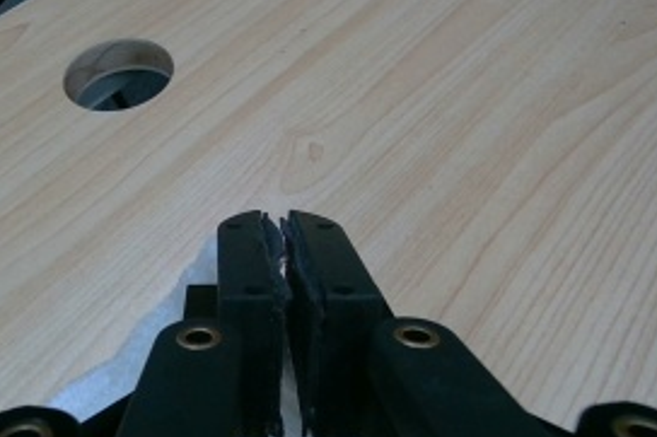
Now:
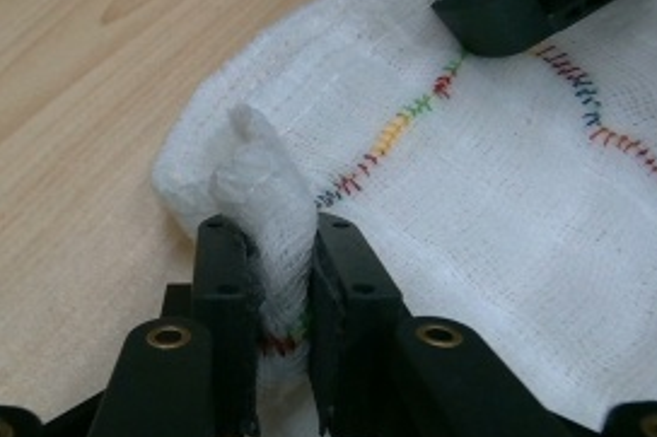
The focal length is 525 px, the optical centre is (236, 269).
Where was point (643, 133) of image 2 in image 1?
out of view
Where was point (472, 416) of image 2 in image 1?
on the gripper
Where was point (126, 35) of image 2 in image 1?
out of view
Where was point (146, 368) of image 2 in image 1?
on the gripper
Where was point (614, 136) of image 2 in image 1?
out of view
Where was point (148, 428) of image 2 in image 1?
on the gripper
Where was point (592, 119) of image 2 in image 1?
out of view
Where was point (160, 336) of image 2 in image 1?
on the gripper
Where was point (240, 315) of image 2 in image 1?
on the gripper
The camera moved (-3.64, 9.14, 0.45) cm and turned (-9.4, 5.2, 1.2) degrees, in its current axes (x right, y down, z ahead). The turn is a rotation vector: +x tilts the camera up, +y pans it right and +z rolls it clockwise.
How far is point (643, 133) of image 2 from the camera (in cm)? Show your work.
In image 1: out of view, so can't triangulate
Depth: about 11.4 cm
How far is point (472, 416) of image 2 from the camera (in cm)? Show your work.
In image 1: it moves with the camera, so can't triangulate
Depth: about 5.6 cm
